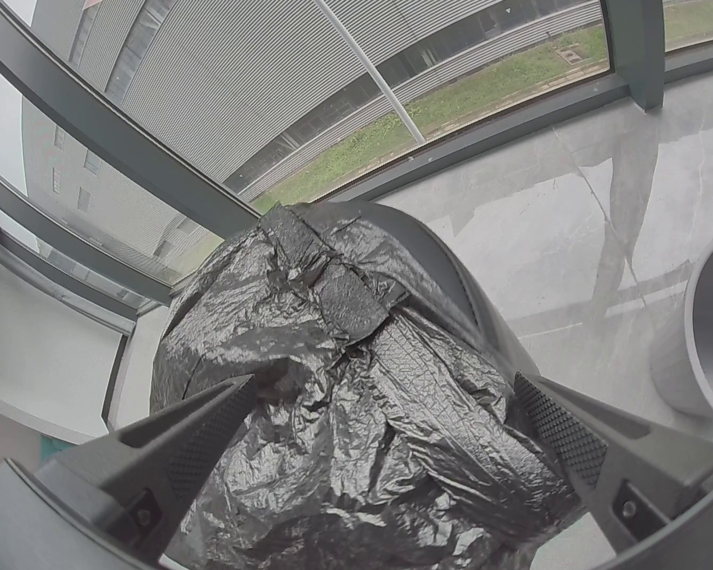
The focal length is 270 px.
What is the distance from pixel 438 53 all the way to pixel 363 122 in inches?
10.92

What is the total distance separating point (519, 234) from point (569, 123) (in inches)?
13.46

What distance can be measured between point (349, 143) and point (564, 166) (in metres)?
0.584

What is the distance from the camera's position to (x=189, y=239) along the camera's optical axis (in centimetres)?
106.7

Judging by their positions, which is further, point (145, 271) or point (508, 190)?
point (145, 271)

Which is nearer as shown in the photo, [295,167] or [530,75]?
[530,75]

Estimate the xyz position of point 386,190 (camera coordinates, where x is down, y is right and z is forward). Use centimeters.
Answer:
(-27.0, 8.6, 75.1)

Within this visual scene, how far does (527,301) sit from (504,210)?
0.210 metres

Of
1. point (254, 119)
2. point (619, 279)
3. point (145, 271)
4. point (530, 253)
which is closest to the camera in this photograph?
point (619, 279)

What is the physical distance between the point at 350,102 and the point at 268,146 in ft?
0.938

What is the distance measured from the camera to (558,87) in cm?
50.4

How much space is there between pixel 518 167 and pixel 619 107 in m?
0.331

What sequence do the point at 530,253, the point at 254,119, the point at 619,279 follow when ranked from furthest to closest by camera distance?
the point at 254,119
the point at 530,253
the point at 619,279

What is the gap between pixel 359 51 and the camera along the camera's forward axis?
0.505 meters

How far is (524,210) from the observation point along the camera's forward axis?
1.636 ft

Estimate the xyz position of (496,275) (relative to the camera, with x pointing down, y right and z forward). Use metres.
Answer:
(-0.014, 0.277, 0.501)

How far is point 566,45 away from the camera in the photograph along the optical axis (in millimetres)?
408

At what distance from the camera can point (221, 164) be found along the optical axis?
2.610 ft

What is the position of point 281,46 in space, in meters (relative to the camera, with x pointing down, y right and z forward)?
(-0.549, -0.192, 0.487)

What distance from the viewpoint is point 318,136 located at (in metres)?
0.719

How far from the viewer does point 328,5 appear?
405mm

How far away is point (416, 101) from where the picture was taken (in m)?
0.617

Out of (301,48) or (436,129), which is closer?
(301,48)
